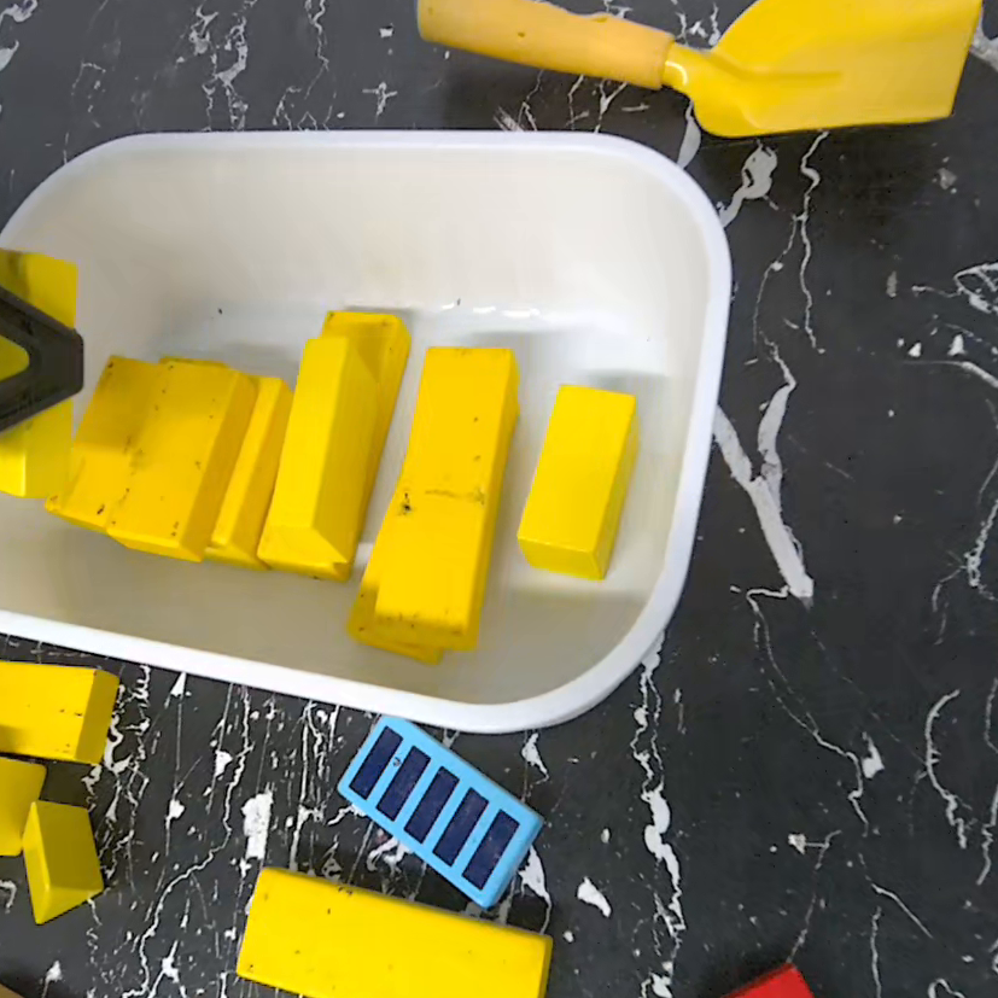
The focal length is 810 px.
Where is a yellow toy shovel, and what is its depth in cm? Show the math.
Location: (851, 46)
Edges: (470, 50), (970, 40)
Span in pixels = sqrt((970 - 470)^2 + (50 - 40)^2) = 500 px
Actual span: about 17.5 cm
Depth = focal length * actual span / span in pixels = 810 * 17.5 / 500 = 28.4 cm
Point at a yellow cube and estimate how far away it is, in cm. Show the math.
Location: (585, 464)
Edges: (557, 572), (603, 391)
Span in pixels = sqrt((603 - 557)^2 + (572 - 391)^2) = 187 px
Actual span: about 5.4 cm
Depth = focal length * actual span / span in pixels = 810 * 5.4 / 187 = 23.4 cm
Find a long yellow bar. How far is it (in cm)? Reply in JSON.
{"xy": [441, 972], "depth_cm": 22.8}
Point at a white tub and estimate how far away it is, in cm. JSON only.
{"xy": [546, 247], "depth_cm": 26.8}
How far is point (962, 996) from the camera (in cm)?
21.1
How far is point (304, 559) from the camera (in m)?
0.273
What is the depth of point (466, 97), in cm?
33.5
